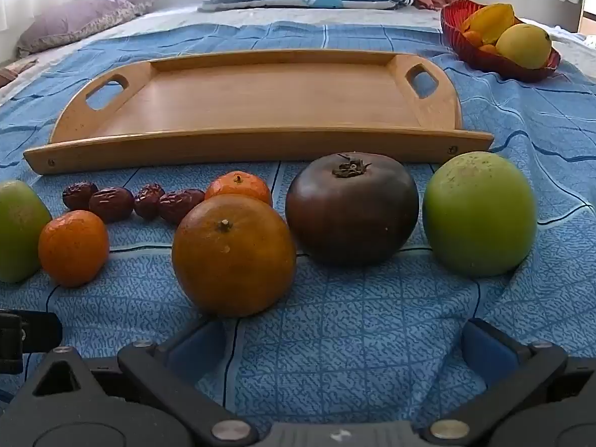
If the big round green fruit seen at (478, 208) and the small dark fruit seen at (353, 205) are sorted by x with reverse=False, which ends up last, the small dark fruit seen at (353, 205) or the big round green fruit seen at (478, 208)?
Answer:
The big round green fruit.
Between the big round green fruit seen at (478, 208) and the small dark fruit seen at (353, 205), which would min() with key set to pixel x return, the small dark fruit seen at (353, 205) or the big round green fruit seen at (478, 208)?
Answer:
The small dark fruit.
